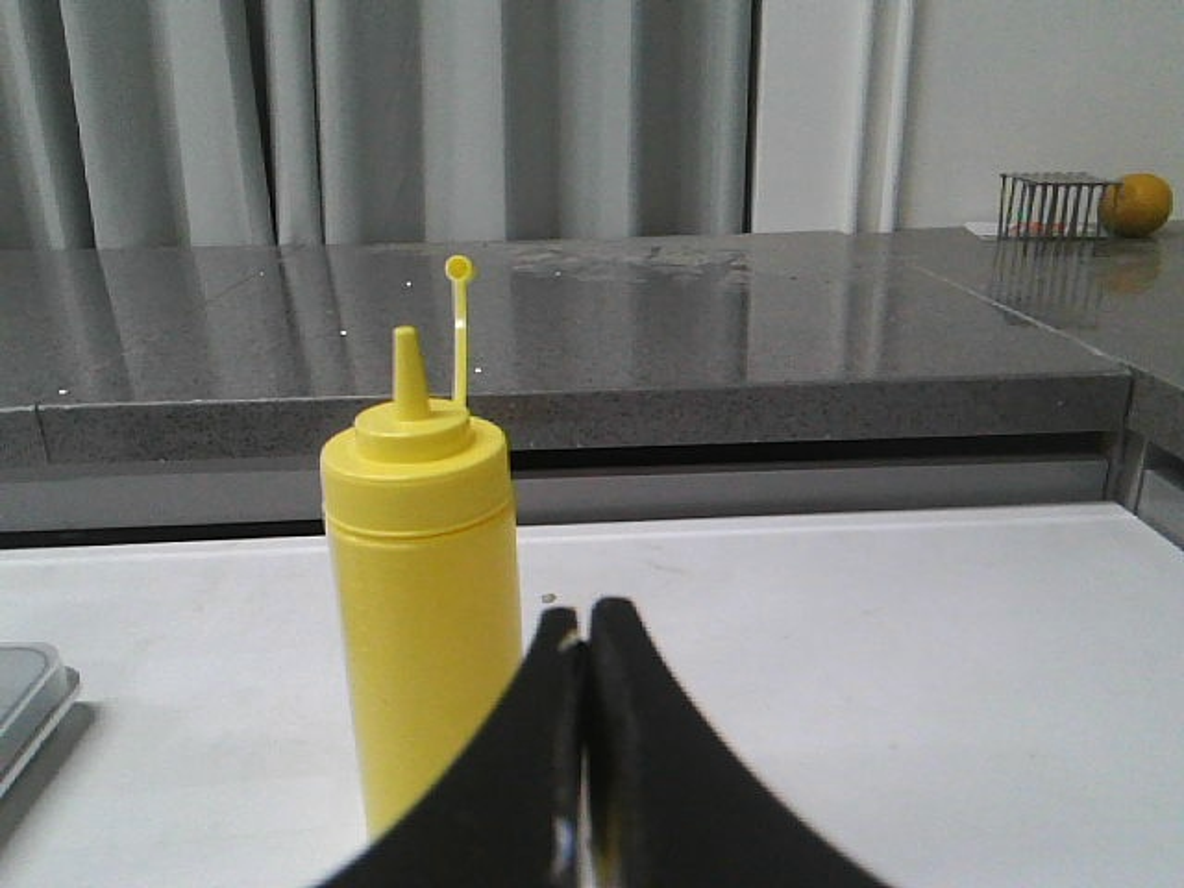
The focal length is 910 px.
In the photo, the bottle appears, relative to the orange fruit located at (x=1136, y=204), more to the left.
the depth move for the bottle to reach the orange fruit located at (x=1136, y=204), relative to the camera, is farther
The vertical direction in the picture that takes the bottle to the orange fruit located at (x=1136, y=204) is up.
